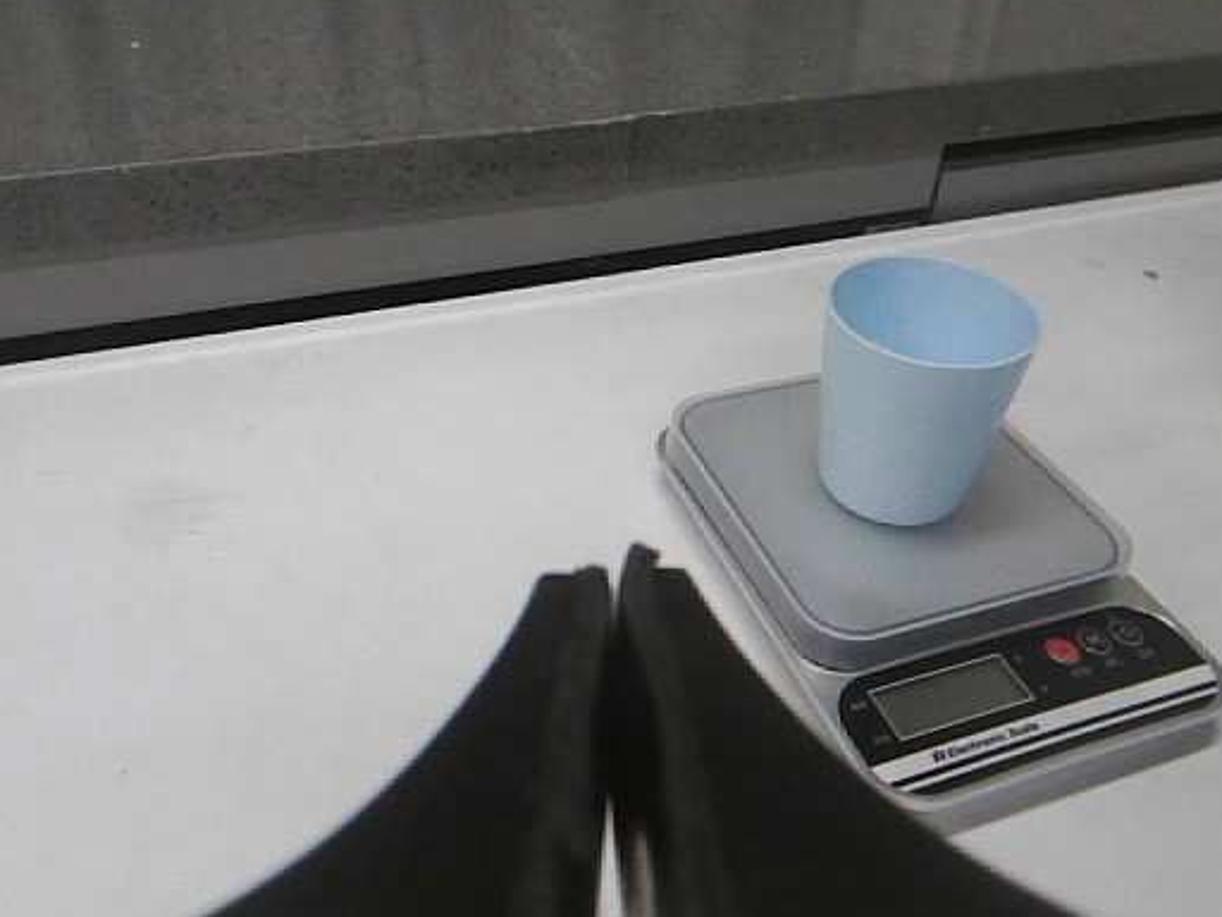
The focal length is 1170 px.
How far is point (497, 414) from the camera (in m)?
0.55
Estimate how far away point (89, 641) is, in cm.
42.7
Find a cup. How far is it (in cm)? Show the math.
Location: (929, 340)
Edge pixels: (851, 509), (956, 263)
Apparent size = √((956 − 851)² + (509 − 263)²) = 267 px
Actual size ≈ 10.2 cm
Depth = focal length × actual size / apparent size = 1170 × 10.2 / 267 = 44.7 cm
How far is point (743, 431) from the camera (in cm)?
49.2
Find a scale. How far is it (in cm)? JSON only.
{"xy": [986, 667], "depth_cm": 41.3}
